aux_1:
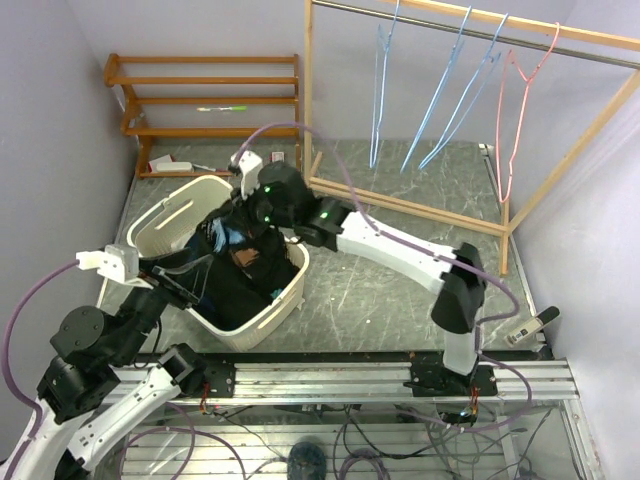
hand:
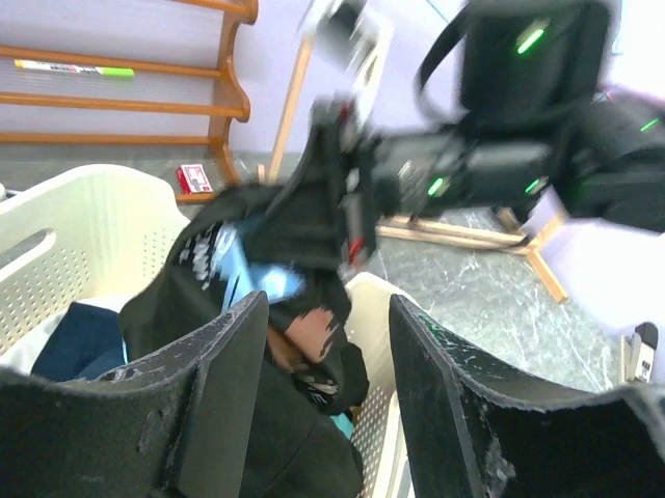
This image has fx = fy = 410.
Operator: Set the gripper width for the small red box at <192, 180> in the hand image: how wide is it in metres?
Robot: 0.046 metres
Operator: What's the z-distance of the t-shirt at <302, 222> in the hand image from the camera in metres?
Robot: 0.272 metres
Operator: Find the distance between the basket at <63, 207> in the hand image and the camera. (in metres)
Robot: 0.372 metres
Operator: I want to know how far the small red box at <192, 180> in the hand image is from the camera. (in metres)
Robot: 0.687 metres
